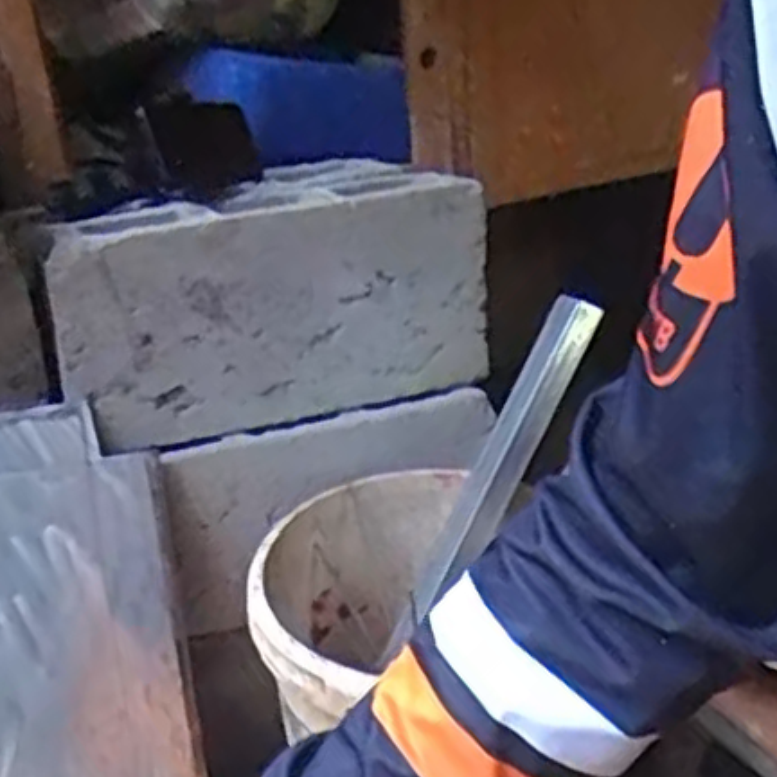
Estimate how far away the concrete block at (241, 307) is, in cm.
95.0
